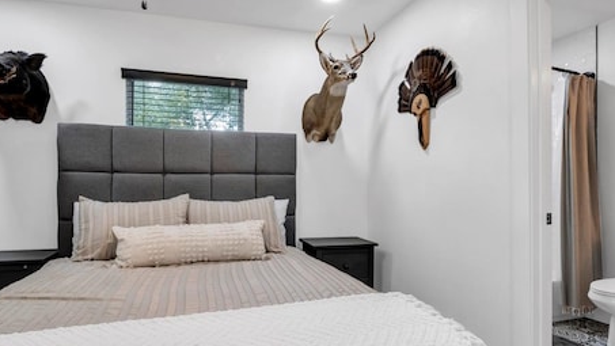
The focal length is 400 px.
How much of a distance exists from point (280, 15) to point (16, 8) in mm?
1935

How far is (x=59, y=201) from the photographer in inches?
111

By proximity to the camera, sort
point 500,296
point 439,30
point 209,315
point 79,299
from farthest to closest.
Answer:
point 439,30 → point 500,296 → point 79,299 → point 209,315

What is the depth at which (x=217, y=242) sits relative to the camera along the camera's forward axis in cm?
237

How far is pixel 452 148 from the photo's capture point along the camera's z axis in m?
2.66

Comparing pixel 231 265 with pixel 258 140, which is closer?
pixel 231 265

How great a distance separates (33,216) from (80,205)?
555 mm

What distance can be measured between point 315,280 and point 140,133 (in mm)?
1962

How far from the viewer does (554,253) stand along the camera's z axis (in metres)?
3.39

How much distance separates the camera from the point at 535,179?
207 centimetres

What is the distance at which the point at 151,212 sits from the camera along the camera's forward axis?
263 cm

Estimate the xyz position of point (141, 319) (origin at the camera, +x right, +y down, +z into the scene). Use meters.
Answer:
(-0.55, 0.48, 1.25)

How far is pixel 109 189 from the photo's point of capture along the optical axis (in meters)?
2.92

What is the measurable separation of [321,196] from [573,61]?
8.51 ft

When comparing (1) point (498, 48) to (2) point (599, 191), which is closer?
(1) point (498, 48)

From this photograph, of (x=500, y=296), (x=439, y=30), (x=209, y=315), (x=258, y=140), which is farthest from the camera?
(x=258, y=140)

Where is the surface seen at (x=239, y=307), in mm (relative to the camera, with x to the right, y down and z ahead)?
(-254, 502, 1435)

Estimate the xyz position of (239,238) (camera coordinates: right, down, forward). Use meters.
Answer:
(-0.43, 0.41, 2.43)

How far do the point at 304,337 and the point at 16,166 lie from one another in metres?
2.82

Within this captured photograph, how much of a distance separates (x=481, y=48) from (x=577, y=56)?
1.90 metres

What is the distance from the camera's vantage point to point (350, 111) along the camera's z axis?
12.2 feet

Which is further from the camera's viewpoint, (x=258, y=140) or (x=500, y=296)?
(x=258, y=140)

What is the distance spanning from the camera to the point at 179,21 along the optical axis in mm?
3279
